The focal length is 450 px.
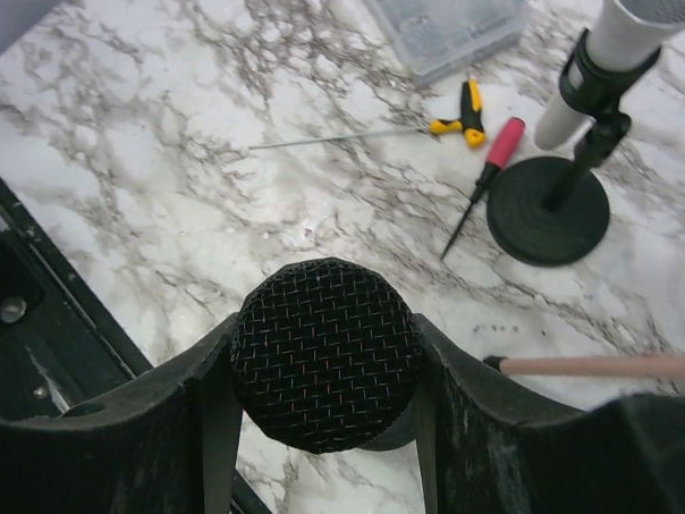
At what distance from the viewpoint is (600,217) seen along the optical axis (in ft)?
1.325

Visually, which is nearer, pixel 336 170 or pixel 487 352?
pixel 487 352

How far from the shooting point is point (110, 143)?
1.785 ft

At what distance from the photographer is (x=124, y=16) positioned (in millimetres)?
601

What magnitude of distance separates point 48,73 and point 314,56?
364mm

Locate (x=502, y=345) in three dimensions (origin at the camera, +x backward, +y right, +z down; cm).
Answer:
(-40.3, 14.7, 8.1)

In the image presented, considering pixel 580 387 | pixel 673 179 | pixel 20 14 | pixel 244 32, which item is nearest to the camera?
pixel 580 387

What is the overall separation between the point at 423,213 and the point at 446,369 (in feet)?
1.214

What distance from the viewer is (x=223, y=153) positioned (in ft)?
1.681

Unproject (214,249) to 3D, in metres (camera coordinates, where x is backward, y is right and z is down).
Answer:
(-0.480, -0.137, -0.008)

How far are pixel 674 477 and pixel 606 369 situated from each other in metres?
0.291

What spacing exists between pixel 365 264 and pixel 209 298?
16.7 centimetres

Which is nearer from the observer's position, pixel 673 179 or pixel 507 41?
pixel 673 179

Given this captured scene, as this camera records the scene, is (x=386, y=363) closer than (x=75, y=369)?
Yes

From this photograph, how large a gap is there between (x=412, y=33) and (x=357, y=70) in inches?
2.97

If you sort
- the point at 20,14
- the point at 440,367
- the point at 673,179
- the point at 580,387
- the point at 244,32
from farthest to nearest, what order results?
the point at 20,14
the point at 244,32
the point at 673,179
the point at 580,387
the point at 440,367

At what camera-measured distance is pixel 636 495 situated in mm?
36

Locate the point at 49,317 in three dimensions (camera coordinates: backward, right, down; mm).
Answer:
(-491, -323, 66)

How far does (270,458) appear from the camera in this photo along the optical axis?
410 mm

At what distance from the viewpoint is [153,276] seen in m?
0.484

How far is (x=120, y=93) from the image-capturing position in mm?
564

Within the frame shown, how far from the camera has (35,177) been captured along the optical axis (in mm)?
549

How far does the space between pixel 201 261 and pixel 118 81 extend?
28.1 cm
